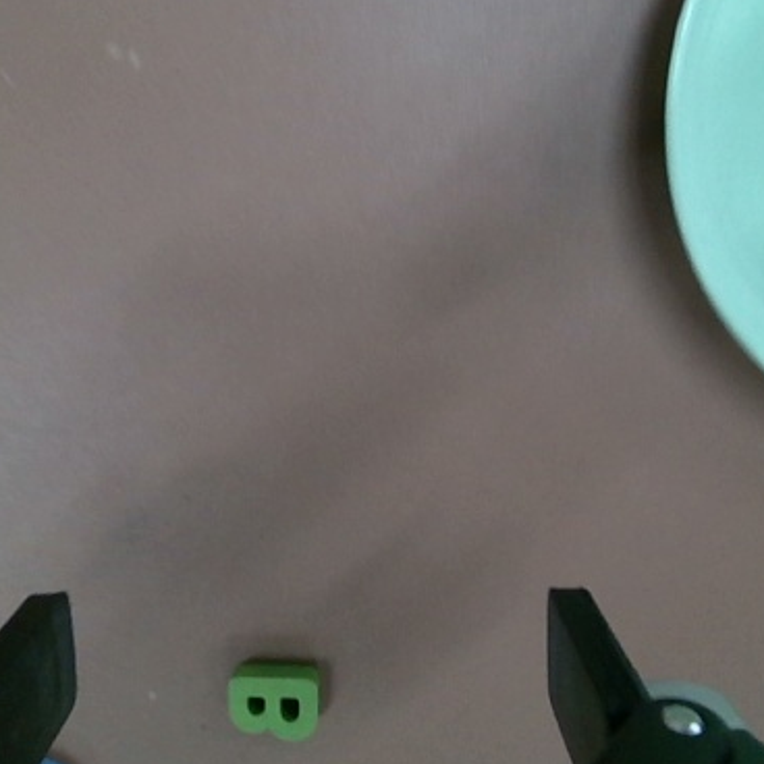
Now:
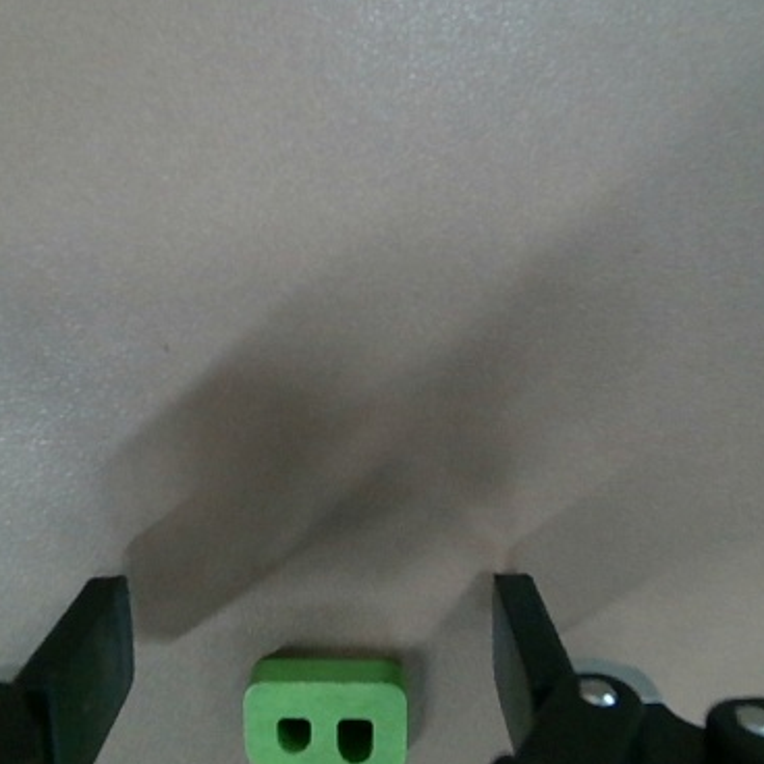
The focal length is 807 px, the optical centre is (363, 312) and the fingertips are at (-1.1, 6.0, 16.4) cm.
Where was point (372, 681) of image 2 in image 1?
[298, 678]
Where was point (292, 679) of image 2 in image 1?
[255, 675]
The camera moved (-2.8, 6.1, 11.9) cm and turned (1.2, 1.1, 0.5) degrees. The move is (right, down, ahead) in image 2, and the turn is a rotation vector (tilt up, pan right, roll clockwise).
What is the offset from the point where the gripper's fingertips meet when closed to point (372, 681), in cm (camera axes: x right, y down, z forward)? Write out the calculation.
In image 1: (298, 678)
Lens distortion: small
Without the rotation = (298, 678) rotated by (-1.2, -1.1, -0.5) degrees = (285, 700)
Disparity in x = 285 - 372 = -87 px
Pixels from centre = 285 - 363 = -78 px
Depth = (focal length * move right - pixels from centre * move ahead) / disparity = (807 * (-2.8) - (-78) * 11.9) / (-87) = (-2259.6 - (-928.2)) / (-87) = -1331.4 / (-87) = 15.3 cm
Right of the camera = (x - centre x) * depth / focal length = (372 - 363) * 15.3 / 807 = 0.2 cm
Down from the camera = (y - centre y) * depth / focal length = (681 - 312) * 15.3 / 807 = 7.0 cm
From the fingertips = (right, down, depth) - fingertips = (0.2, 7.0, 15.3) - (-1.1, 6.0, 16.4) = (1.3, 1.0, -1.1) cm
Would closing now pinch that exact spot? yes
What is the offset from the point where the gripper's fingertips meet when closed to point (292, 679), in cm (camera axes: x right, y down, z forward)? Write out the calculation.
In image 1: (255, 675)
Lens distortion: small
Without the rotation = (255, 675) rotated by (-1.2, -1.1, -0.5) degrees = (241, 698)
Disparity in x = 241 - 292 = -51 px
Pixels from centre = 241 - 363 = -122 px
Depth = (focal length * move right - pixels from centre * move ahead) / disparity = (807 * (-2.8) - (-122) * 11.9) / (-51) = (-2259.6 - (-1451.8)) / (-51) = -807.8 / (-51) = 15.8 cm
Right of the camera = (x - centre x) * depth / focal length = (292 - 363) * 15.8 / 807 = -1.4 cm
Down from the camera = (y - centre y) * depth / focal length = (679 - 312) * 15.8 / 807 = 7.2 cm
From the fingertips = (right, down, depth) - fingertips = (-1.4, 7.2, 15.8) - (-1.1, 6.0, 16.4) = (-0.3, 1.2, -0.6) cm
Would closing now pinch that exact spot? maybe
